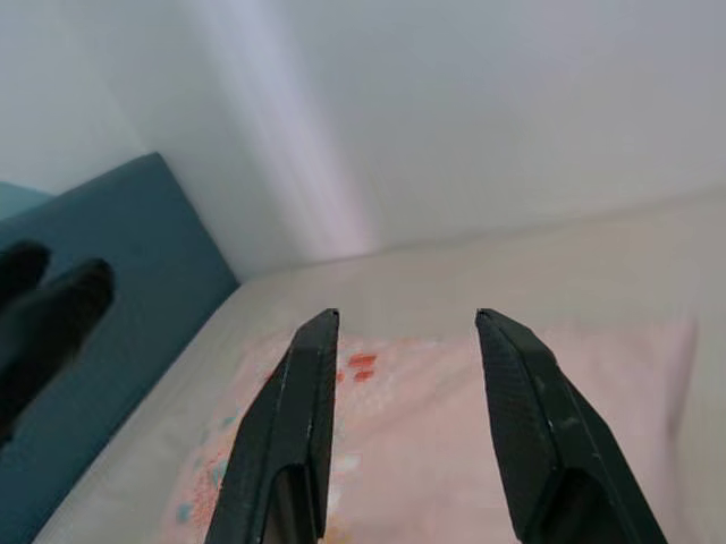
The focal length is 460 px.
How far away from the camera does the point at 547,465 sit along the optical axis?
7.1 centimetres

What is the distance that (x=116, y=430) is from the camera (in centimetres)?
100.7

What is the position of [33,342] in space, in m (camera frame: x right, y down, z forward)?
(-0.116, 0.026, 0.162)

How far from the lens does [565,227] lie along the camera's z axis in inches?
36.52

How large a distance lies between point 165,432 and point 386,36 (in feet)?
2.957

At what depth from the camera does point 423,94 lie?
0.941 metres

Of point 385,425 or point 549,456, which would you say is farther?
point 385,425

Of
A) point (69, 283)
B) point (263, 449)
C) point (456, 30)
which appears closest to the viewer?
point (263, 449)

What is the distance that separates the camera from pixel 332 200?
115.9 centimetres

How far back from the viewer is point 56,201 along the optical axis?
1.009 meters

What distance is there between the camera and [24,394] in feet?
0.532

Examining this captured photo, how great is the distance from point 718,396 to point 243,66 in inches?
40.98

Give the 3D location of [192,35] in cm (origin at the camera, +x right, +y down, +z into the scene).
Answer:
(-38.3, -52.8, 103.6)

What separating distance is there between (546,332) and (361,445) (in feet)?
0.789

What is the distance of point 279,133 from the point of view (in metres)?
1.105

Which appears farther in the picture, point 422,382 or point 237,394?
point 237,394

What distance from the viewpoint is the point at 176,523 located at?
0.559 metres

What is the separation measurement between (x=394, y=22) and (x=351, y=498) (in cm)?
83.0

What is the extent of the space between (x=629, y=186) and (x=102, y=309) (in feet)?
3.204

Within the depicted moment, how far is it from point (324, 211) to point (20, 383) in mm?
1044

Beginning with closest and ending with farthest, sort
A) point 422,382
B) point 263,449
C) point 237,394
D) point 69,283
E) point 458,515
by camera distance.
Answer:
point 263,449
point 69,283
point 458,515
point 422,382
point 237,394

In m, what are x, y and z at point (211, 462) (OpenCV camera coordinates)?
(-0.183, 0.238, 0.562)

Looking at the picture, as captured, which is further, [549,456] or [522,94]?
[522,94]
